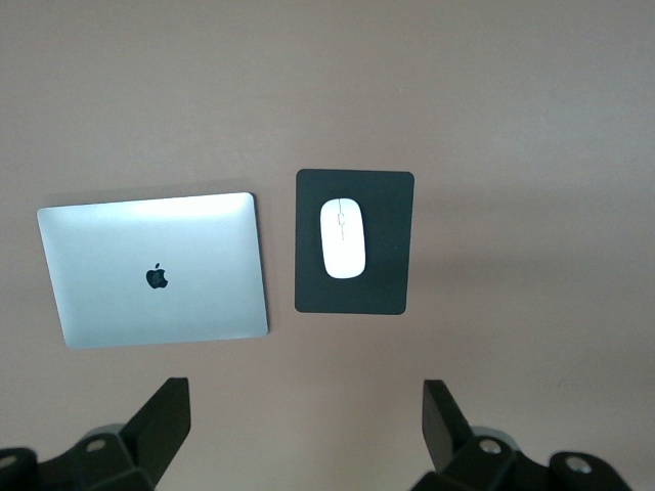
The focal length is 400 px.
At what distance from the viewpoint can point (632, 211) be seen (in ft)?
1.868

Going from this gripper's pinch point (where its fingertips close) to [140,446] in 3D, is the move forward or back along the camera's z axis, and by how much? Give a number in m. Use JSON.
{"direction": "back", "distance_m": 0.050}

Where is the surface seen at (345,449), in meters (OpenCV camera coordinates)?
(0.024, 0.322, 0.636)

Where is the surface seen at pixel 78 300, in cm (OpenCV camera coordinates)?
(-37.0, 7.4, 57.6)

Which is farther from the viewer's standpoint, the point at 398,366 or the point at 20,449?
the point at 398,366

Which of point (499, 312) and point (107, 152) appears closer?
point (107, 152)

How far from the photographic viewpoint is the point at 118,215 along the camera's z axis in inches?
21.71

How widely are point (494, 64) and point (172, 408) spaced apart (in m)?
0.567

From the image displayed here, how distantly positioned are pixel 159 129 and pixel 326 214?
0.842ft

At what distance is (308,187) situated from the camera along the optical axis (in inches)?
21.82

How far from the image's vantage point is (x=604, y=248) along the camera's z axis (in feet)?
1.899

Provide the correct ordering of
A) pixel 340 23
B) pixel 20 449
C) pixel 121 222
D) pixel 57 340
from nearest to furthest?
pixel 20 449 → pixel 340 23 → pixel 121 222 → pixel 57 340

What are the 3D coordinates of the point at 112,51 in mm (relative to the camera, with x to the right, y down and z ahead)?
(-289, -262, 519)

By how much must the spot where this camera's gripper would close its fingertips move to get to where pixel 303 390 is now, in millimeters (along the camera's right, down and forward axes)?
(-32, 156, 451)

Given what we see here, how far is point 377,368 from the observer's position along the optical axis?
0.610 metres

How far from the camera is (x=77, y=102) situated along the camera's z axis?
20.86 inches

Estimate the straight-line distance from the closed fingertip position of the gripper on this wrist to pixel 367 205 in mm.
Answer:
420

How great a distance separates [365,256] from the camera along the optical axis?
1.886ft

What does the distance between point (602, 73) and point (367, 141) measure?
330mm

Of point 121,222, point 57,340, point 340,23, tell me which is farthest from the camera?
point 57,340

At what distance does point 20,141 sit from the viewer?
21.19 inches

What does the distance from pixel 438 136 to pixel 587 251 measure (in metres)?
0.282

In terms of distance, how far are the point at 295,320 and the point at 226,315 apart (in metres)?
0.101

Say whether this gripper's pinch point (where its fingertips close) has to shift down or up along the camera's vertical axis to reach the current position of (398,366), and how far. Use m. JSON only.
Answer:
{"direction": "down", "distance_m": 0.118}

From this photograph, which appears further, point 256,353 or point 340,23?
point 256,353

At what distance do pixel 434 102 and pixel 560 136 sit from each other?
184 mm

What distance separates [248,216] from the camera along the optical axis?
551 mm
